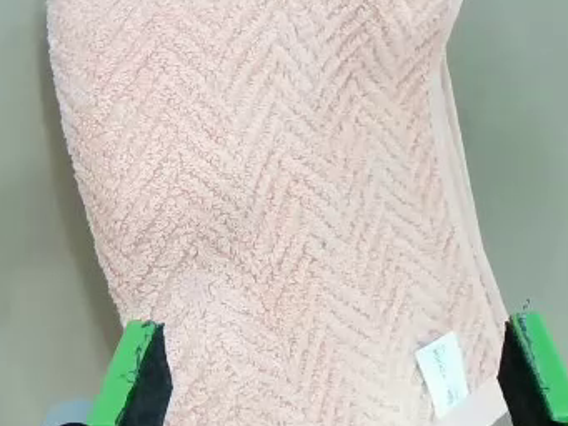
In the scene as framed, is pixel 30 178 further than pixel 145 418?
Yes

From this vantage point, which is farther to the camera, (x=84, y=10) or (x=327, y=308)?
(x=327, y=308)

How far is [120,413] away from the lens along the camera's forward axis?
0.363ft

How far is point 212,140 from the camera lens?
24.2 cm

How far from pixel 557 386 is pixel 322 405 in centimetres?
15.6

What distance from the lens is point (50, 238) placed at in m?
0.25

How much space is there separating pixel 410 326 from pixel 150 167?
14.3cm

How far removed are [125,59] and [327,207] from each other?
4.27 inches

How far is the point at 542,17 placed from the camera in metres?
0.47

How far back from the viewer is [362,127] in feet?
0.93

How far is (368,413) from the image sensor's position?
10.23 inches

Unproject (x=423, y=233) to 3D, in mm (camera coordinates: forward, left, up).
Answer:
(297, -70, -11)

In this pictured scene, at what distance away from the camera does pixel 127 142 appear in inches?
8.96

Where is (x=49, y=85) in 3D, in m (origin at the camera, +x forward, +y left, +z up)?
(0.255, 0.107, 0.056)

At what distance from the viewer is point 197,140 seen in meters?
0.24

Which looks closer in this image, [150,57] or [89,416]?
[89,416]

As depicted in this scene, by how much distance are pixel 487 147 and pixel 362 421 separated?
0.23m
